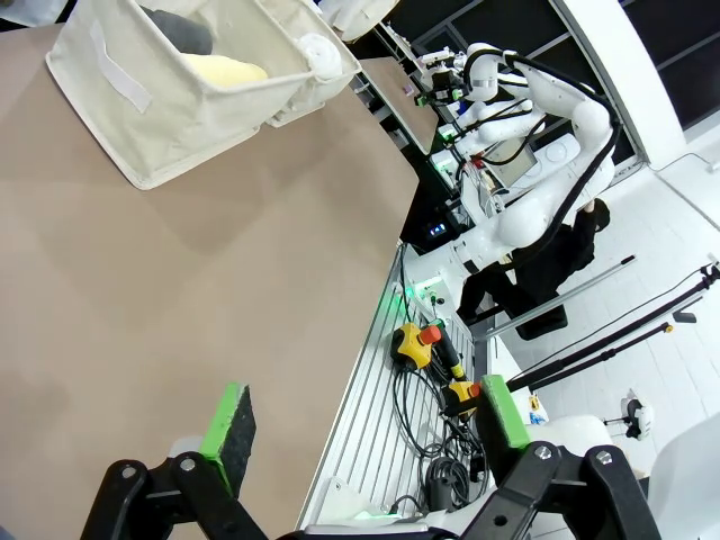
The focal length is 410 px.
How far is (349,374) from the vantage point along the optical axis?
19.53 inches

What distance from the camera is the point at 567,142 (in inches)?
152.80

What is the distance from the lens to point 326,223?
625 millimetres

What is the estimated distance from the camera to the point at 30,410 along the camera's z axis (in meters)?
0.199

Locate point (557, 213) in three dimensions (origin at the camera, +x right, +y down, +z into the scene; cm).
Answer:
(47.5, -15.3, 89.8)

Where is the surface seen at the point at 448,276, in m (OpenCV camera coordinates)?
(0.234, -0.002, 1.065)

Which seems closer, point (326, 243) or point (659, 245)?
point (326, 243)

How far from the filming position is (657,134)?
10.614 ft

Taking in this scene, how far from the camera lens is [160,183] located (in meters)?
0.385

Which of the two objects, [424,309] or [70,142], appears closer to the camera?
[70,142]

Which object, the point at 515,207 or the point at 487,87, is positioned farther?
the point at 487,87

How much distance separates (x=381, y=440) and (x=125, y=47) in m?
0.716

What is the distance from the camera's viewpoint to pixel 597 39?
298.7cm

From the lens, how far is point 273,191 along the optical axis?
0.552 m

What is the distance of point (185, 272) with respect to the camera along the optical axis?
0.368 metres

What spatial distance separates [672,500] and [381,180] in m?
0.816

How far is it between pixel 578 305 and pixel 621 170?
6.351 ft

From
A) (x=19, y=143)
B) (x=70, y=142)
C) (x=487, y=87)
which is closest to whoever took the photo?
(x=19, y=143)

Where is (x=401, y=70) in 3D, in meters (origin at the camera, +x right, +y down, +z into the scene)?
(0.277, -1.395, 2.514)

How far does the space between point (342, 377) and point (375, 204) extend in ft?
1.401

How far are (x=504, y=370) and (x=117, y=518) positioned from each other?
1383 mm

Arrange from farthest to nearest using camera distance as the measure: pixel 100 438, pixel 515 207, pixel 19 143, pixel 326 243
pixel 515 207 > pixel 326 243 > pixel 19 143 > pixel 100 438

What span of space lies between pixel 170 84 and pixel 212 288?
0.199 m
